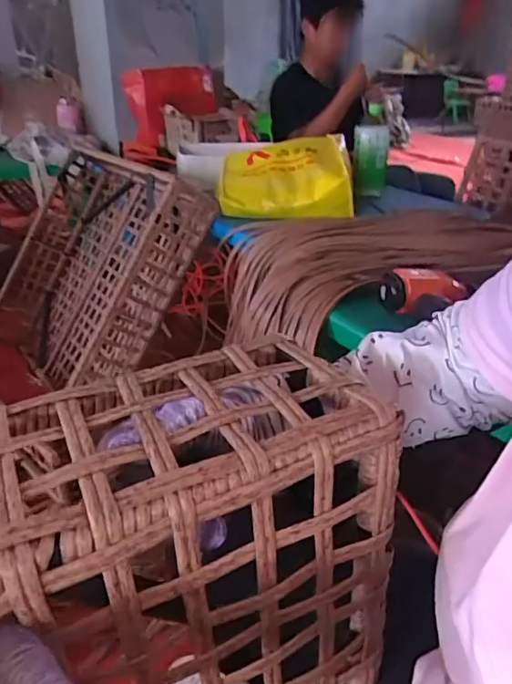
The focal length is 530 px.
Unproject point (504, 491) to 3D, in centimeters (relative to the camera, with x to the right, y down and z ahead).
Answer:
(11.8, 7.1, 25.2)

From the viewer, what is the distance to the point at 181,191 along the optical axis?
1.117 metres

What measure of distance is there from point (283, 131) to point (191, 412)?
253.6 centimetres

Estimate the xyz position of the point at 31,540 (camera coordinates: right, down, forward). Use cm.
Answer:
(-9.2, 8.1, 21.5)

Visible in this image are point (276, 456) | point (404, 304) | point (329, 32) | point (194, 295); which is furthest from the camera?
point (329, 32)

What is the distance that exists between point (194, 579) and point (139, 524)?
46 millimetres

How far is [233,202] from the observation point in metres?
1.143

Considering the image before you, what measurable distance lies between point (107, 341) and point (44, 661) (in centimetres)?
103.1

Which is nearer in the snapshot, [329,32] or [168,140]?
[168,140]

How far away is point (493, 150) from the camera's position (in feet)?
4.361

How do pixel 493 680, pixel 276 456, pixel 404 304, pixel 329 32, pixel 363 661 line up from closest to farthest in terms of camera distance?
pixel 493 680 < pixel 276 456 < pixel 363 661 < pixel 404 304 < pixel 329 32

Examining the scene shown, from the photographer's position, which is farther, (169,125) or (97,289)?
(169,125)

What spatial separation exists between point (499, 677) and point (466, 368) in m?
0.201

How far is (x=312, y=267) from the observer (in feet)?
2.871

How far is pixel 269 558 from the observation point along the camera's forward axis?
0.276 meters

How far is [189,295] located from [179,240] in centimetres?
82.1

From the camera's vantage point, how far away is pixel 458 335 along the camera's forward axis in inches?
14.25

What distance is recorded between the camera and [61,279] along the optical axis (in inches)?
65.04

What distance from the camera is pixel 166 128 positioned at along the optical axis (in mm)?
1739

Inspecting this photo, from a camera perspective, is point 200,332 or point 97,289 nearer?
point 97,289

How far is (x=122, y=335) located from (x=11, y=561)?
102.0 centimetres

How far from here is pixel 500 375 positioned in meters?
0.322

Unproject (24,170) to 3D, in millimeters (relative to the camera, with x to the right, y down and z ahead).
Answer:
(-825, -611, 1879)
